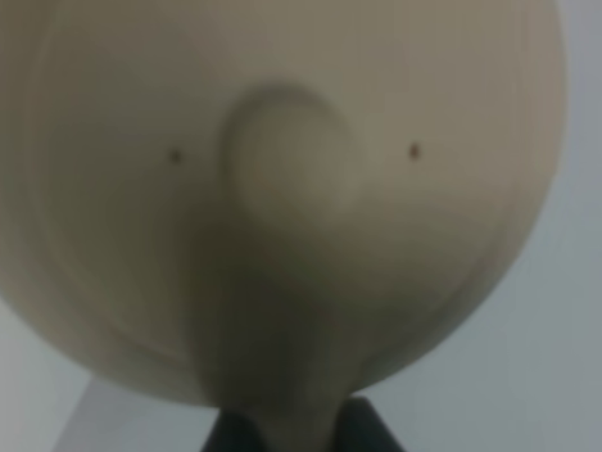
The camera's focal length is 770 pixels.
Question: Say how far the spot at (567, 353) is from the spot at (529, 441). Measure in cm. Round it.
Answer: About 3 cm.

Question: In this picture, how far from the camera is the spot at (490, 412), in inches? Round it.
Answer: About 9 in.

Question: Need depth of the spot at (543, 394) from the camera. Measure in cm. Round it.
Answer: About 22 cm.

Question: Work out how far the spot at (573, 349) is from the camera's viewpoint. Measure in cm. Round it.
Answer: About 22 cm.

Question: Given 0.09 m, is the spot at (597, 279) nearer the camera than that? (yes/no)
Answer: No.

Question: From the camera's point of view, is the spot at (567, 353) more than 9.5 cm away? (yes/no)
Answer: Yes.

